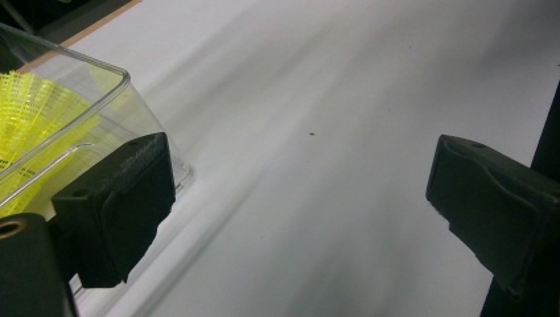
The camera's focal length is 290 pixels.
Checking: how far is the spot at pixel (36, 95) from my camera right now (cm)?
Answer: About 18.9 centimeters from the camera.
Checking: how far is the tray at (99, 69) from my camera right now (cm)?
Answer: About 15.2 centimeters from the camera.
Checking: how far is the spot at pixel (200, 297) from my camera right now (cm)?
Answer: About 14.2 centimeters from the camera.
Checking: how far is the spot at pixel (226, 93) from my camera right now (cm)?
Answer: About 24.3 centimeters from the camera.
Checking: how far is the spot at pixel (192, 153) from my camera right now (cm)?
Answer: About 20.6 centimeters from the camera.
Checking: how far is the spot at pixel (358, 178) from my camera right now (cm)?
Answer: About 16.4 centimeters from the camera.
